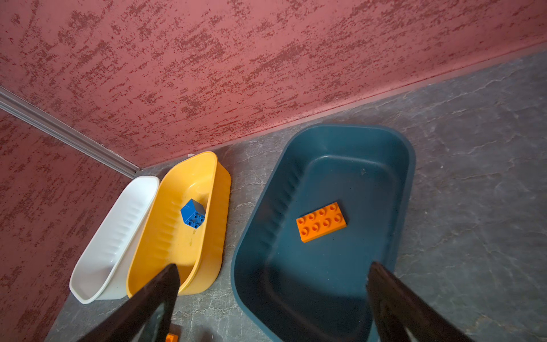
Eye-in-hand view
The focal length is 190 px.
If the camera were centred on the orange lego seen at 323,221 and should pan to centre the blue brick seen at 192,211, which pan direction would be an error, right or left?
Answer:
right
If the arm is centered on the blue brick seen at 192,211 and needs to be centered on the orange lego seen at 323,221, does it move left or right in the camera view?
Answer:
right
